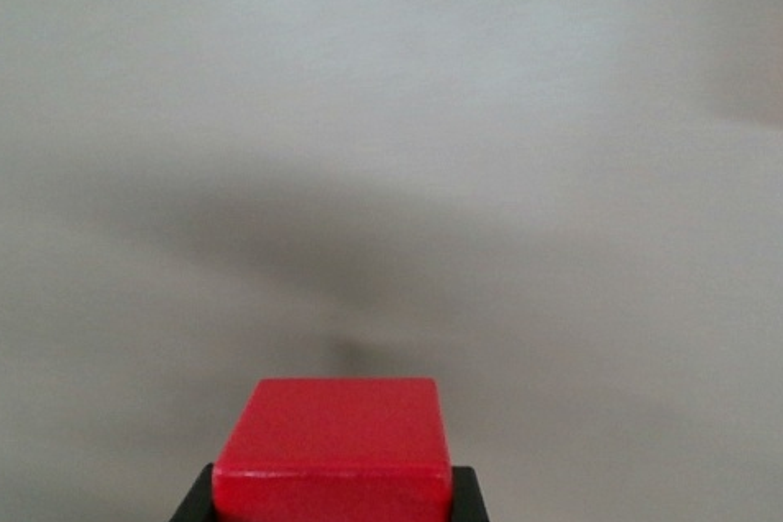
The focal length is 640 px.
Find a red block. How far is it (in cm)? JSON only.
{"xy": [330, 476], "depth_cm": 13.3}
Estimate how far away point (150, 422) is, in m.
0.276
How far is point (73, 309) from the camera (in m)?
0.263
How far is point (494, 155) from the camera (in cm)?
25.2
